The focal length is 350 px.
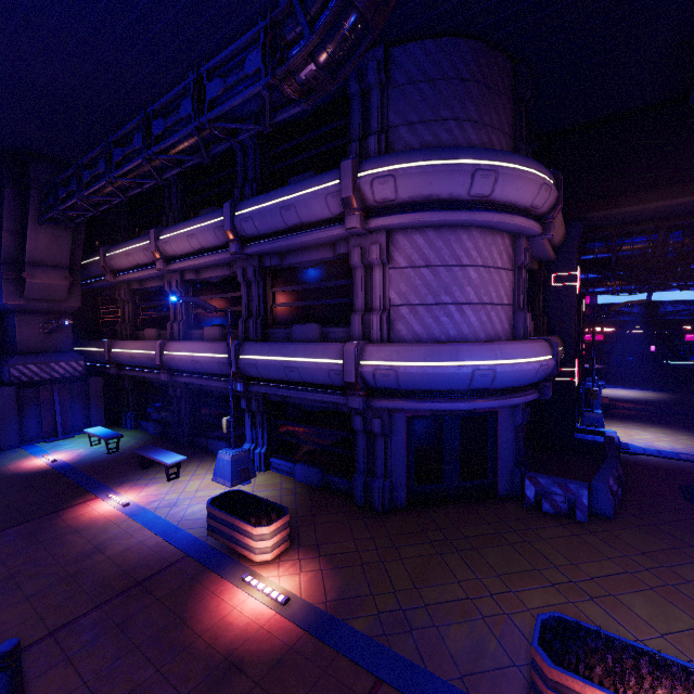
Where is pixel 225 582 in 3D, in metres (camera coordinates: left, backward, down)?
(2.47, -7.03, 4.78)

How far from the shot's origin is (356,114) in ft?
31.3

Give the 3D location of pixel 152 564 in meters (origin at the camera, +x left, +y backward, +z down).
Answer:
(4.28, -7.62, 4.78)

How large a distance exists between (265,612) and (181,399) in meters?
11.1

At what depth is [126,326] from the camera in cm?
1792

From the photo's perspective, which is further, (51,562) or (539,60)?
(539,60)

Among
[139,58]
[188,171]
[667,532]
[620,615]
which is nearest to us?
[620,615]

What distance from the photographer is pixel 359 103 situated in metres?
9.48

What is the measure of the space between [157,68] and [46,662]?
1377 centimetres

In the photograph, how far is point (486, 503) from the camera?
9.99m

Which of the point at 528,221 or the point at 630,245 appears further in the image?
the point at 630,245

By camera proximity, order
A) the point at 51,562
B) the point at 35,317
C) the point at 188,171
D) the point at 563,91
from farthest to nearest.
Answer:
the point at 35,317 > the point at 188,171 > the point at 563,91 > the point at 51,562

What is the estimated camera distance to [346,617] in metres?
6.13

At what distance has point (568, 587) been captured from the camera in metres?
6.75

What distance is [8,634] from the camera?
19.4ft

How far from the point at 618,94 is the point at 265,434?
54.6ft

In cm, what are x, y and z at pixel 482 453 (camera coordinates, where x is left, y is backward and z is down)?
(-400, -1027, 316)

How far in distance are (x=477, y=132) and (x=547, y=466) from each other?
11167 millimetres

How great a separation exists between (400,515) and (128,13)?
1425 centimetres

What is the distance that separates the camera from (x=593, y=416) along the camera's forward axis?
16.1 meters

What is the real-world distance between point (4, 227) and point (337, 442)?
17216 millimetres

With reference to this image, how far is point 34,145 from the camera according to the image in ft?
46.0
